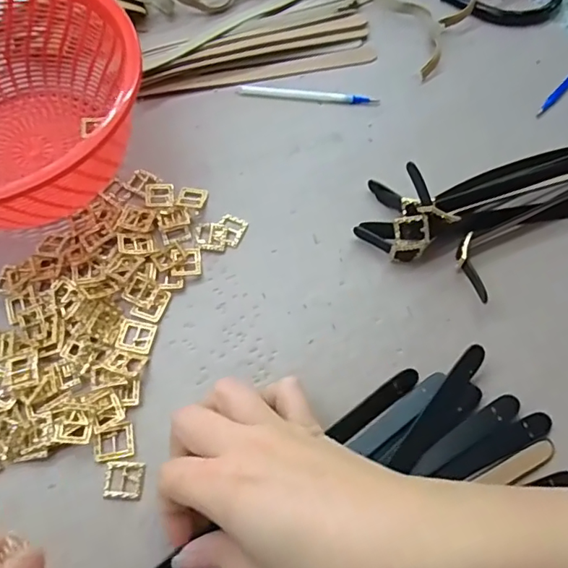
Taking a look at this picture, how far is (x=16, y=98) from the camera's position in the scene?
390 mm

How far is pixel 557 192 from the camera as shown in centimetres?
35.3

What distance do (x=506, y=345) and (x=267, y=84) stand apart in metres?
0.26

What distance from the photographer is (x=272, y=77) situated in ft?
1.31

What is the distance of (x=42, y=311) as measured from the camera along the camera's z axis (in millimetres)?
316

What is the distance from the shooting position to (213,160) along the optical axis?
371mm

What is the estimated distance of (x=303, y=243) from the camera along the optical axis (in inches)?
13.53

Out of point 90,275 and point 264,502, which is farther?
point 90,275

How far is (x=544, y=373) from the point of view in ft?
1.01

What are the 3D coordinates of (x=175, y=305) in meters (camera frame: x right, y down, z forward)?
(-0.069, 0.014, 0.326)

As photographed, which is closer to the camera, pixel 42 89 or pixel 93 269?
pixel 93 269

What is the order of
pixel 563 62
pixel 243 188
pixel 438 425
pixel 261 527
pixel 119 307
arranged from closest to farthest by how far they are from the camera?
pixel 261 527 < pixel 438 425 < pixel 119 307 < pixel 243 188 < pixel 563 62

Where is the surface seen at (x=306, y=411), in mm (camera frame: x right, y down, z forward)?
(12, 67, 271)

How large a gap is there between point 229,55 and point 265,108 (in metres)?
0.06

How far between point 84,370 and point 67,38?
0.794ft

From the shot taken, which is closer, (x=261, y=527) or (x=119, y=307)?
(x=261, y=527)

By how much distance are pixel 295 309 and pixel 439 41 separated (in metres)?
0.25

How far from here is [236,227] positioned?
0.35 metres

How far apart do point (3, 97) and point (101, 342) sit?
21.8 cm

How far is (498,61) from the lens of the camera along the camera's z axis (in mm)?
410

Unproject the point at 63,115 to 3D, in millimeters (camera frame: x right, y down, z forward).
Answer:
(-165, -126, 385)

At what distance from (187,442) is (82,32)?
294mm

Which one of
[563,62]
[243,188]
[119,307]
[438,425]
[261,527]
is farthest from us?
[563,62]
